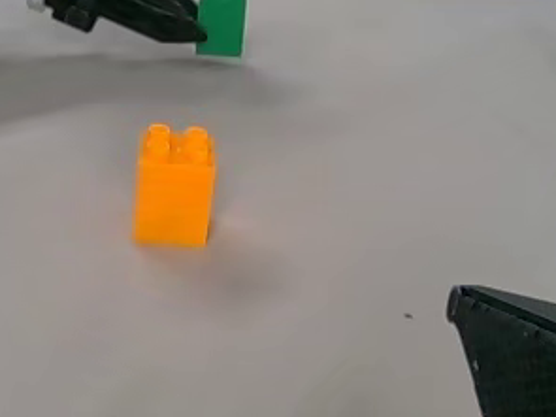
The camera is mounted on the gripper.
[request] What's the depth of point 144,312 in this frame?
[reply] ~270 mm
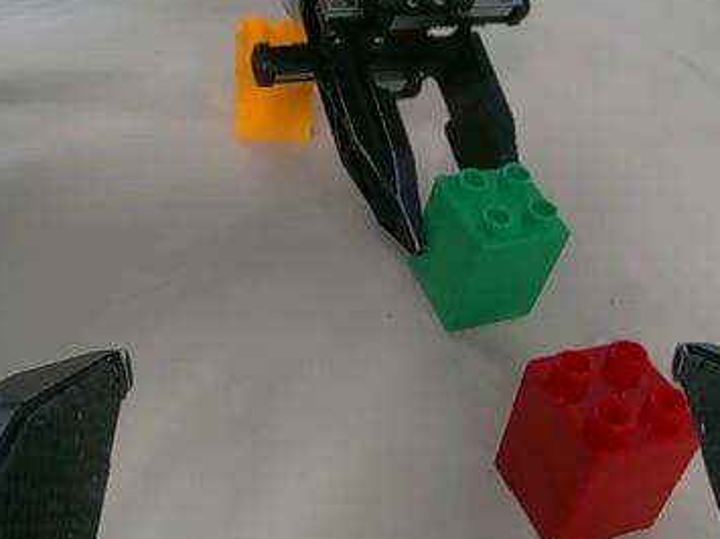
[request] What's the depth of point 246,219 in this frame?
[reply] ~288 mm
